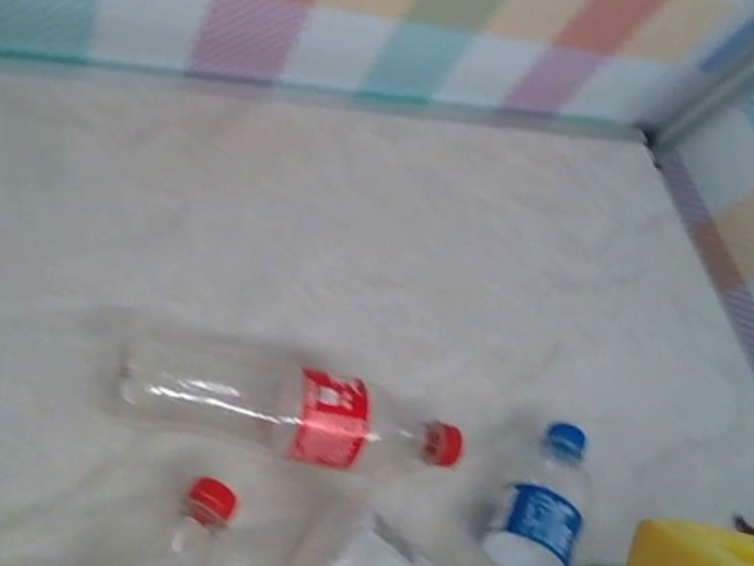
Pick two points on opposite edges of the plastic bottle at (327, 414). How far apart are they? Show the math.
Actual size ≈ 23.7 cm
Endpoints: (122, 359), (461, 450)
Size in the image = √((461 - 122)² + (450 - 359)²) = 351 px
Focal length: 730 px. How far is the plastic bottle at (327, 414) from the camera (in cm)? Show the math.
Distance = focal length × actual size / size in the image = 730 × 23.7 / 351 = 49.3 cm
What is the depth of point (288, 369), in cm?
52.8
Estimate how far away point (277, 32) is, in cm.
62.8
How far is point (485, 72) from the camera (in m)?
0.73
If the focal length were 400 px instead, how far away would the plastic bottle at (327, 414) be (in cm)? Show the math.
Distance = focal length × actual size / size in the image = 400 × 23.7 / 351 = 27.0 cm
